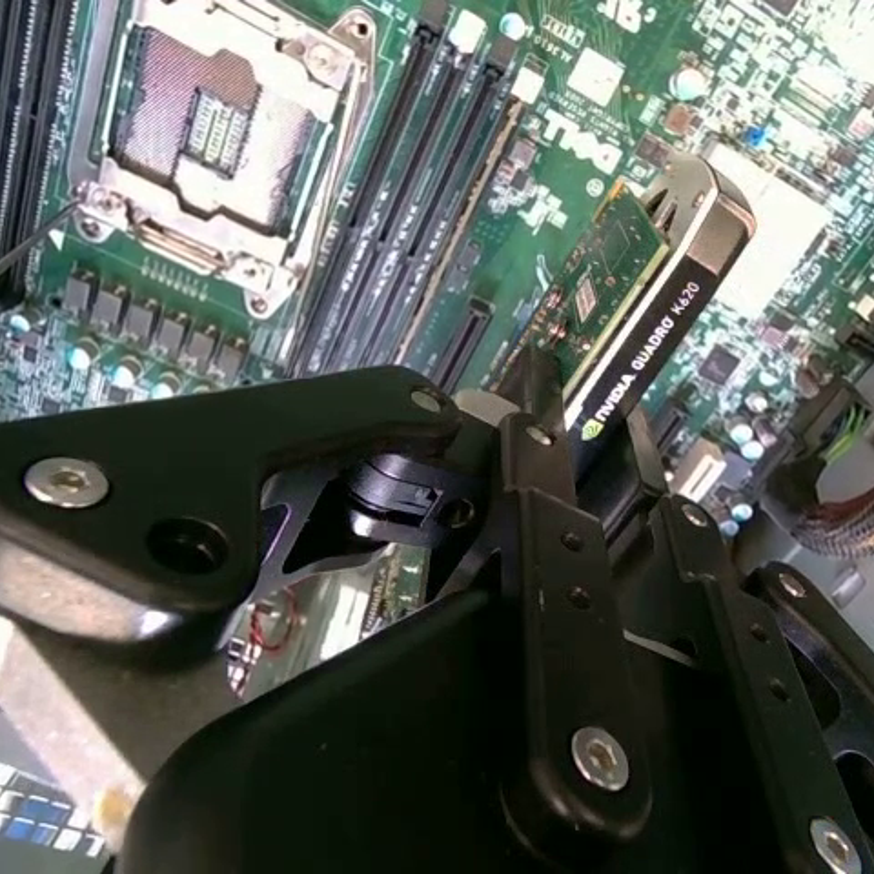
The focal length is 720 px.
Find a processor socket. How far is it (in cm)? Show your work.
Location: (237, 104)
Edges: (100, 113), (344, 172)
Apparent size = √((344 - 100)² + (172 - 113)²) = 251 px
True size ≈ 7.3 cm
Distance from the camera = focal length × true size / apparent size = 720 × 7.3 / 251 = 20.9 cm
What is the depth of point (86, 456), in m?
0.069
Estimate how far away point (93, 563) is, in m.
0.060
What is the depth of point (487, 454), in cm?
11.8
